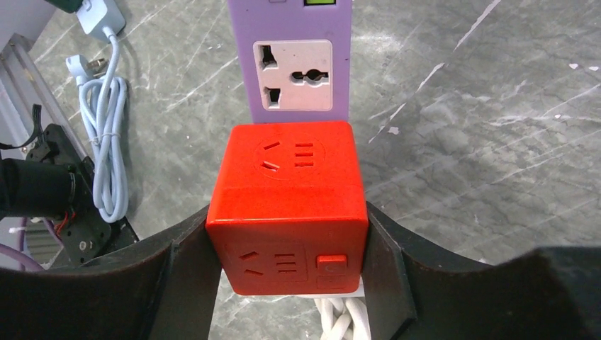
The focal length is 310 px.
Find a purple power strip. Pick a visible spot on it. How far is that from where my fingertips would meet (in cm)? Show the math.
Where the fingertips would meet: at (294, 207), depth: about 14.9 cm
Purple power strip: at (270, 20), depth: about 12.2 cm
Ahead = object depth - fingertip depth = 12.2 - 14.9 = -2.7 cm
Right of the fingertips: about -0.8 cm
Down from the fingertips: about -7.7 cm
Distance = sqrt(ahead^2 + right^2 + down^2) = sqrt((-2.7)^2 + (-0.8)^2 + (-7.7)^2) = 8.2 cm
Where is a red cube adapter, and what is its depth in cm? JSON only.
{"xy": [286, 219], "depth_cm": 10.8}
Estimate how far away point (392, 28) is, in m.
0.25
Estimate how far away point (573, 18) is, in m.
0.21
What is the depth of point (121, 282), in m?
0.06
